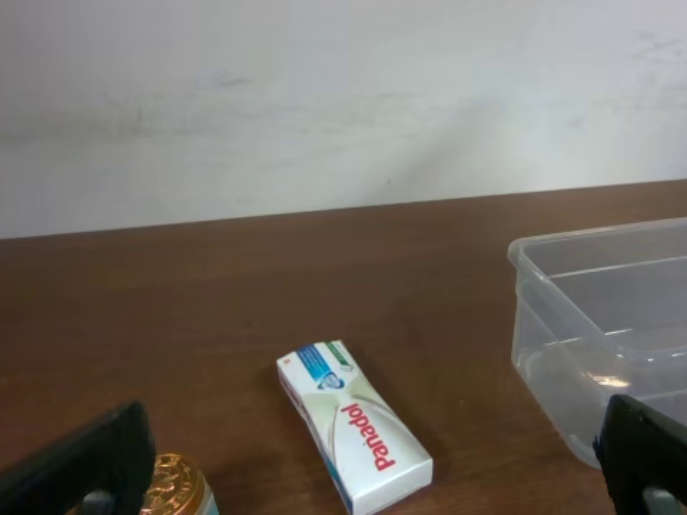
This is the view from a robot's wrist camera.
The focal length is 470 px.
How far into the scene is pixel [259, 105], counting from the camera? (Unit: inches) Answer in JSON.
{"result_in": 21.9}
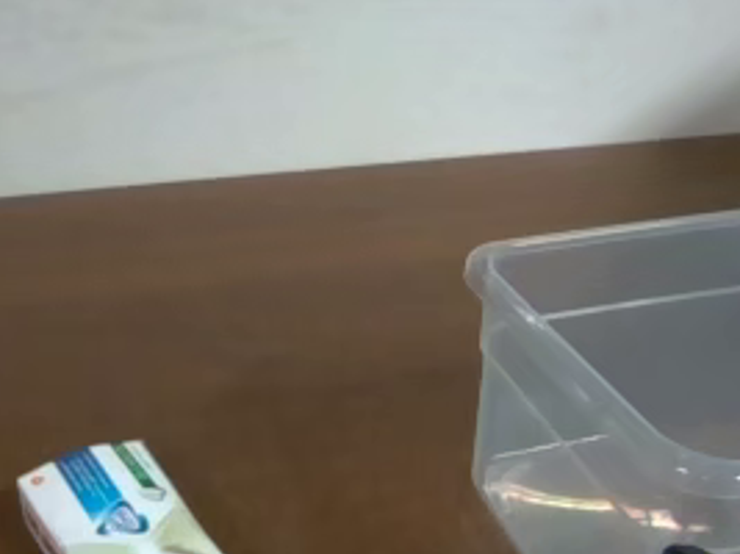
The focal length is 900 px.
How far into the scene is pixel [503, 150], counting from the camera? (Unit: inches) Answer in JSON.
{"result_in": 27.7}
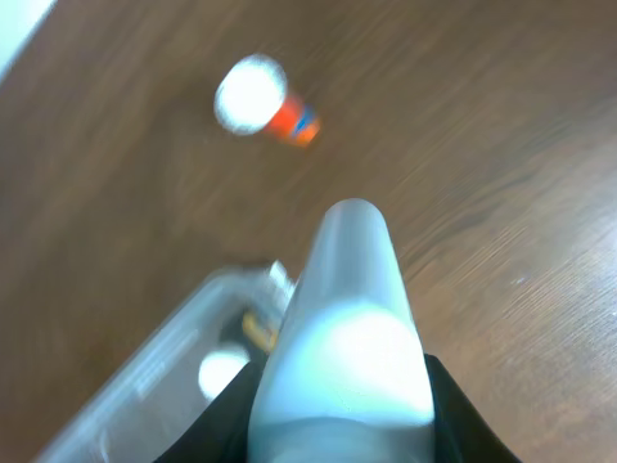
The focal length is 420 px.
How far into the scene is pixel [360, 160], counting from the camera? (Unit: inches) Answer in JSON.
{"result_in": 14.1}
